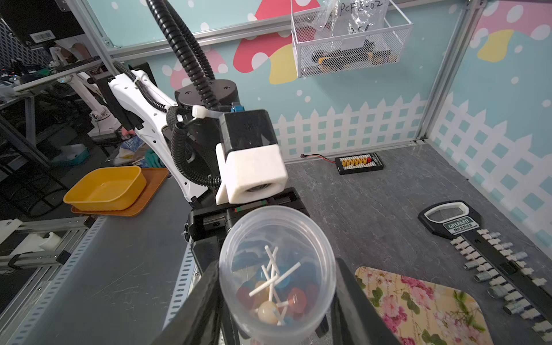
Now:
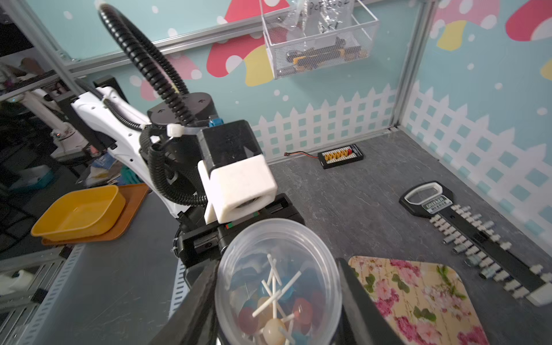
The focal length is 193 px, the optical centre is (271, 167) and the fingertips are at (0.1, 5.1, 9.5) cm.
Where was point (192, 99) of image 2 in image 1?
[217, 85]
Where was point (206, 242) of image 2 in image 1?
[214, 221]
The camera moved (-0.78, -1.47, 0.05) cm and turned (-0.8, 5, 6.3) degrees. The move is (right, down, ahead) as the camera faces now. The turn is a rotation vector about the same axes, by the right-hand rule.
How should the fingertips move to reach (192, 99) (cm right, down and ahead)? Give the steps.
Match in image 1: (217, 85)
Lens distortion: small, but non-square pixels can throw off triangulation
Depth by eye ≈ 19.6 cm
Right of the camera ≈ -8.1 cm
Down from the camera ≈ -6.4 cm
From the fingertips = (right, down, depth) - fingertips = (-8.1, -6.4, 19.6) - (0.1, 5.1, 9.5) = (-8.2, -11.5, 10.1) cm
If I closed now, would that point be between the fingertips? no
